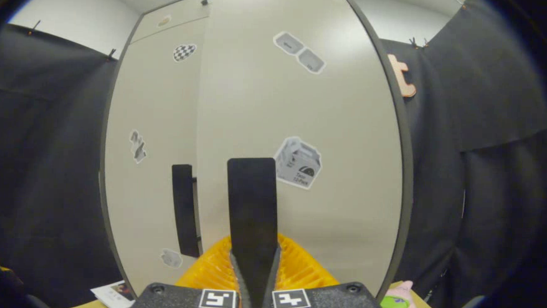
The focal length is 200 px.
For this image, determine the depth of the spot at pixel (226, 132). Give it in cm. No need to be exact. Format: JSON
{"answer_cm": 18}
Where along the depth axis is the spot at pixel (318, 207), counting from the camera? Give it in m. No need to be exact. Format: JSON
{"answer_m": 0.17}
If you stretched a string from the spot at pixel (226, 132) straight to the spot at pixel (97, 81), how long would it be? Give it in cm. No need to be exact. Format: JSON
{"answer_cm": 87}
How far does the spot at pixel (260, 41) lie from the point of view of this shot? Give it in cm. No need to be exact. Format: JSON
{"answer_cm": 19}
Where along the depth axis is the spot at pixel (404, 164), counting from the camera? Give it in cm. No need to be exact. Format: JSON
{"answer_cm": 17}
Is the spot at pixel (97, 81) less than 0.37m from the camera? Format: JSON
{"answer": false}
